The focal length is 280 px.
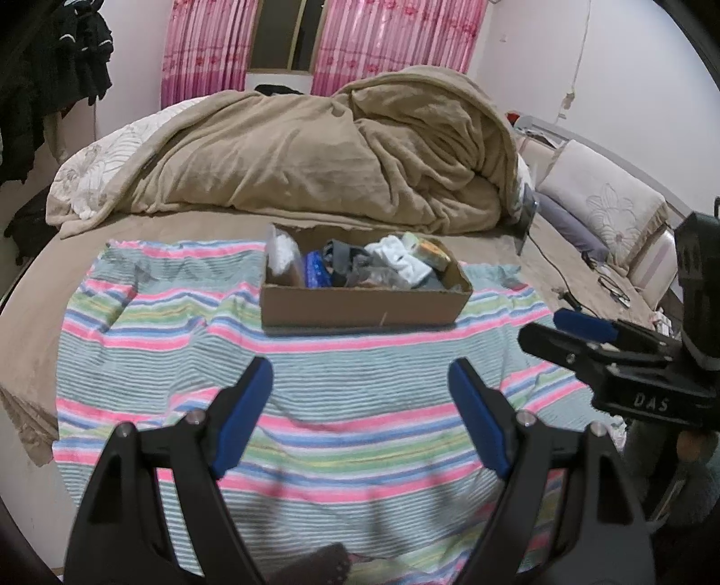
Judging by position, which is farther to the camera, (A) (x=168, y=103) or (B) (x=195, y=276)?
(A) (x=168, y=103)

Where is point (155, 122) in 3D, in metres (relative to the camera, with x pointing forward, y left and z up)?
(0.444, 0.498, 0.414)

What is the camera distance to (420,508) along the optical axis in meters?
0.21

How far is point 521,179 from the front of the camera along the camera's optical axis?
70.1cm

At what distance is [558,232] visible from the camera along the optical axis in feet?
3.30

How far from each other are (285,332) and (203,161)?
0.41 m

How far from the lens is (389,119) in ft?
1.82

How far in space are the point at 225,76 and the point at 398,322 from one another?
9.430ft

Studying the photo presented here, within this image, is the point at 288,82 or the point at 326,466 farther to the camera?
the point at 288,82

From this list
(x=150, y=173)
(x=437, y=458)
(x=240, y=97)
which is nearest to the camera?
(x=437, y=458)

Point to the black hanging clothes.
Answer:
[41,86]

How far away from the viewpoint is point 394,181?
544 millimetres

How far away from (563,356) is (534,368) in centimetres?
29.8

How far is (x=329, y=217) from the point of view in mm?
559

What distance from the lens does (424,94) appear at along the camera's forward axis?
1.542 ft

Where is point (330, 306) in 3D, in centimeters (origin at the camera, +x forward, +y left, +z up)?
(29.6, 2.9, -1.7)

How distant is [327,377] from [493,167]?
646 mm

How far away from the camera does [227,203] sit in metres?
0.50
